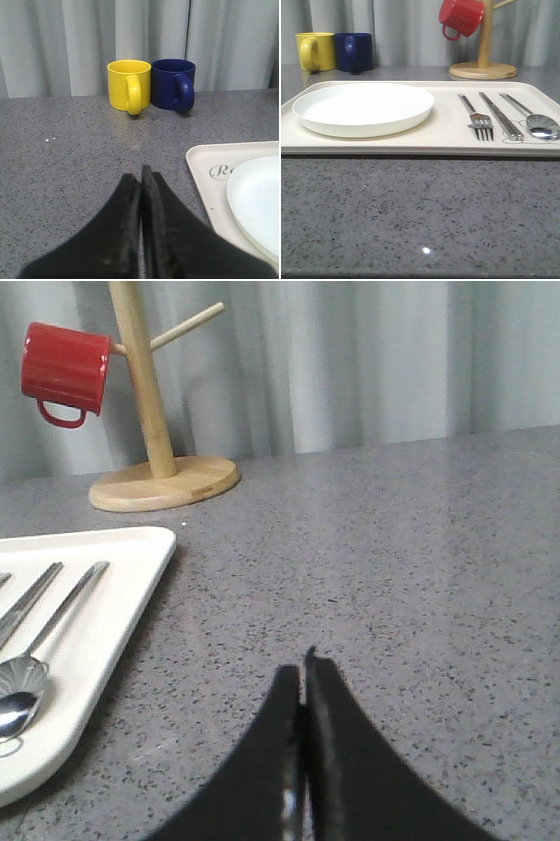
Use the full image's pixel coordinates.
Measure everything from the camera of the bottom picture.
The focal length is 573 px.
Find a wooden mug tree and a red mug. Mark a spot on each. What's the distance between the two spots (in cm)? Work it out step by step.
Wooden mug tree: pixel (154, 433), depth ≈ 56.4 cm
Red mug: pixel (65, 370), depth ≈ 50.0 cm
Offset in the image plane ≈ 7.3 cm
Depth offset = 56.4 − 50.0 = 6.4 cm
Straight-line distance = √(offset in the image plane² + depth offset²) = √(7.3² + 6.4²) = 9.7 cm
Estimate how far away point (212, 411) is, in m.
0.65
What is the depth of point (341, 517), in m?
0.46
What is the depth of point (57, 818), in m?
0.21
